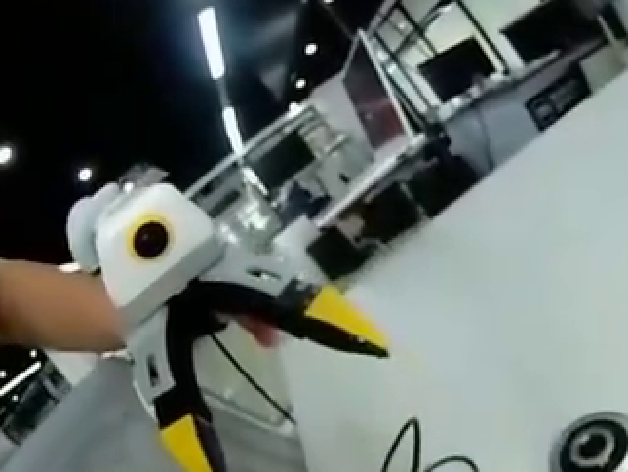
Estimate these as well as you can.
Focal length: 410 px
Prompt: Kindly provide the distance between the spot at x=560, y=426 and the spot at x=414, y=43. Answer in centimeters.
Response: 466.8 cm.

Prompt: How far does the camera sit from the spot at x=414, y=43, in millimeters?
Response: 4150 mm.

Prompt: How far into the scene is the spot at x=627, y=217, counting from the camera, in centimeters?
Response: 26.8 cm.

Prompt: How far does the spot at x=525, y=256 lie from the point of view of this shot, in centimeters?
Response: 33.8 cm.

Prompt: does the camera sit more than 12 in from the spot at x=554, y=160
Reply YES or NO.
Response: YES.

